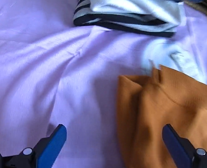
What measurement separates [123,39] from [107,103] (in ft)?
0.353

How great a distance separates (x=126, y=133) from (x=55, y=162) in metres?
0.079

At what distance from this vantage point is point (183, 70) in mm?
200

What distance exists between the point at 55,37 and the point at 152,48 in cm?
15.1

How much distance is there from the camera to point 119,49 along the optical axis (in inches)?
7.20

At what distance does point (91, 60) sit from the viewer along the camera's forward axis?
0.553 ft

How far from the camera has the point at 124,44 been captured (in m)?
0.189

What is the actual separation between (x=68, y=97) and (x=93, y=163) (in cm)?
7.5

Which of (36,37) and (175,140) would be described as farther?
(36,37)

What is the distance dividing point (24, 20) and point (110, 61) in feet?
0.600

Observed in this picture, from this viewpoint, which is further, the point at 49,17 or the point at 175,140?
the point at 49,17

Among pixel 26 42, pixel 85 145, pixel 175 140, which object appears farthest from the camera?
pixel 26 42

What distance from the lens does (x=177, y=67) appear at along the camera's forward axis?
195 mm

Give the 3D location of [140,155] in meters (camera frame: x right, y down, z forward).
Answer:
(0.034, 0.068, 0.105)

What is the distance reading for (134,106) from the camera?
5.31 inches

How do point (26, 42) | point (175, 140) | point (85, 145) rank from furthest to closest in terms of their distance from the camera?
1. point (26, 42)
2. point (85, 145)
3. point (175, 140)

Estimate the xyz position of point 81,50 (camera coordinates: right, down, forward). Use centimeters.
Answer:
(-3.1, -4.6, 17.2)

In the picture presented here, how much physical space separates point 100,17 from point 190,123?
0.197 metres

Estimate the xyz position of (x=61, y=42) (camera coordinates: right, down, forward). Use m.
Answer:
(-0.062, -0.061, 0.173)

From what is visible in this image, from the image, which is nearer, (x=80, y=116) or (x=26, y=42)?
(x=80, y=116)

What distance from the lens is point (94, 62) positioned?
0.168 metres

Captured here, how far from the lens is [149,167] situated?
0.096m

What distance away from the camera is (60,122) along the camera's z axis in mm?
125
